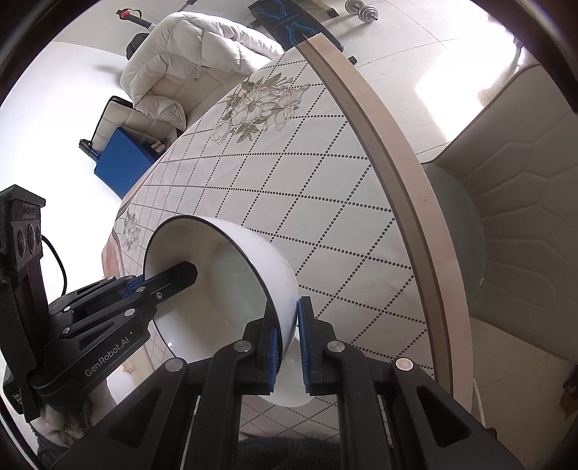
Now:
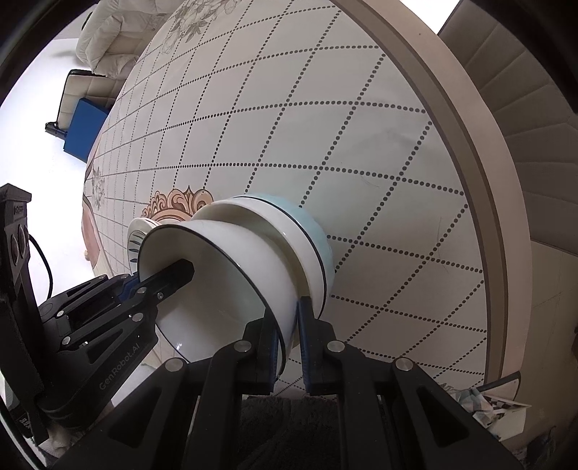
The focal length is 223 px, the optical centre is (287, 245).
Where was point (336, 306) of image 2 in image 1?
hidden
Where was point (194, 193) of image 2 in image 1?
hidden
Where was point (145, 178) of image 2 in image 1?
hidden
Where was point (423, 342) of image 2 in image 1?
hidden
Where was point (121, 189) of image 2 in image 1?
hidden
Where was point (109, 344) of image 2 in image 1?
on the gripper
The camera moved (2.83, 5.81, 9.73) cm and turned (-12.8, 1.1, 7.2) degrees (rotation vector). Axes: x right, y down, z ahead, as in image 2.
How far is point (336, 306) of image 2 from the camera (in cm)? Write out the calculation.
Match in image 1: hidden, so can't triangulate
Estimated depth ≈ 20.2 cm
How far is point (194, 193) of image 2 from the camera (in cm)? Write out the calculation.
Match in image 1: hidden, so can't triangulate
Estimated depth ≈ 24.7 cm
